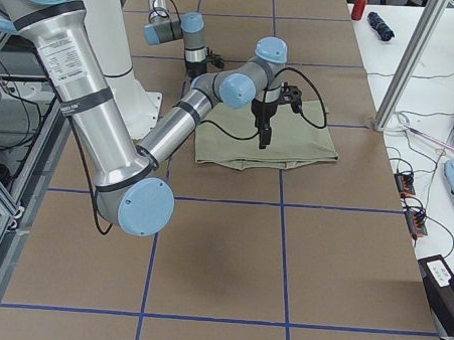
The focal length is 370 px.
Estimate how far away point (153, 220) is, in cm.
72.4
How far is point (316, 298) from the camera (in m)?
1.052
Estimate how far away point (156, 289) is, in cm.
106.6
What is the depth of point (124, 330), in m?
1.000
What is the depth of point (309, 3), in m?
2.037
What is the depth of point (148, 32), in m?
1.372
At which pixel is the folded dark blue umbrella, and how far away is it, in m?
(375, 21), 2.043 m
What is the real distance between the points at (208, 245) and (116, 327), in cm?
35.4
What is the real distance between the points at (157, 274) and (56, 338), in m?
0.312
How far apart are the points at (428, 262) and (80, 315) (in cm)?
105.2
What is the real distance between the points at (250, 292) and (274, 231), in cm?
22.3
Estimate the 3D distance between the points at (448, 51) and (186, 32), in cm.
149.9
